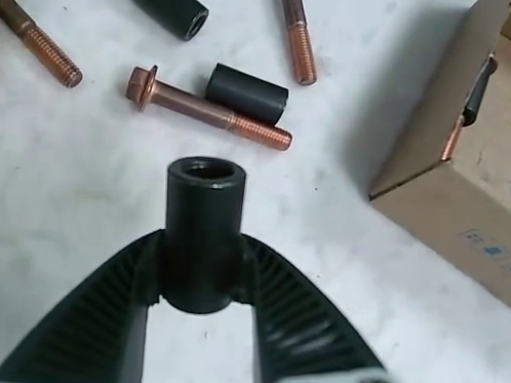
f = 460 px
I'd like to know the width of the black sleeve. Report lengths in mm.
Around 20 millimetres

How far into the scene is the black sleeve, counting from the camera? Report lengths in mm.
Around 113 millimetres

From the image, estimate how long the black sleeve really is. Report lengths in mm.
Around 42 millimetres

